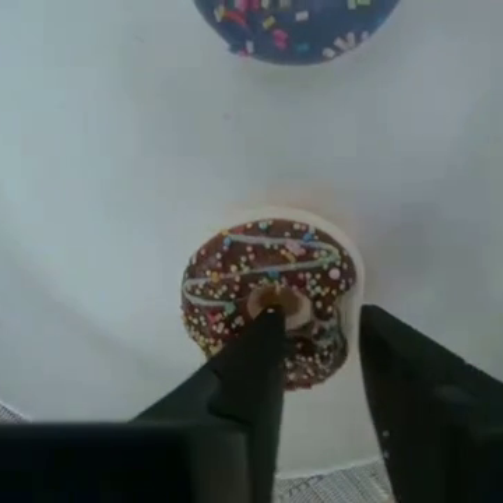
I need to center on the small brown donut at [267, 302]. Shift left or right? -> Left.
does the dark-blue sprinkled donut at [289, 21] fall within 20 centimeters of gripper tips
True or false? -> True.
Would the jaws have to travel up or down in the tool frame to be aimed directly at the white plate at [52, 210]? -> You'd move up.
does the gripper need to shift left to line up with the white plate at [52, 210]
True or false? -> True.
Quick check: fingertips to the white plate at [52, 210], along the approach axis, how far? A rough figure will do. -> 1 inch.
